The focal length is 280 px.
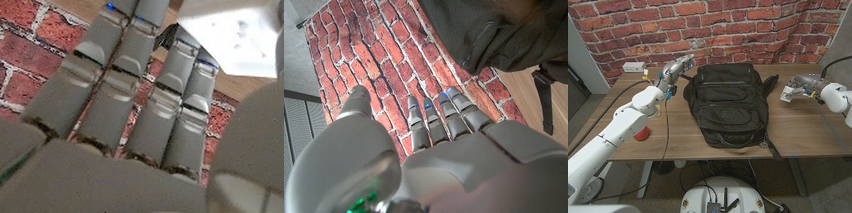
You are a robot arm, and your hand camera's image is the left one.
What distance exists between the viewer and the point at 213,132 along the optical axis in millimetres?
612

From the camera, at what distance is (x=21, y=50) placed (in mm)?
583

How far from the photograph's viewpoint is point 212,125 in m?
0.611

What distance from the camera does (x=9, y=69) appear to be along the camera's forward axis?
1.913 ft

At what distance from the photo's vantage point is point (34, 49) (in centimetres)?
59.0

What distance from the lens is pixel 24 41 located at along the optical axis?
1.914 ft
